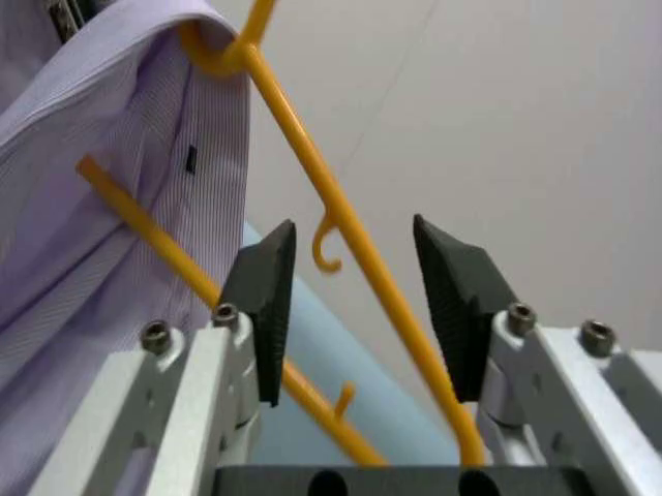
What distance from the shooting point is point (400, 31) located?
62.7 centimetres

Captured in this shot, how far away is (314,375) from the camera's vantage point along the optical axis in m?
0.575

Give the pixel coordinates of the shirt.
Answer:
(114, 155)
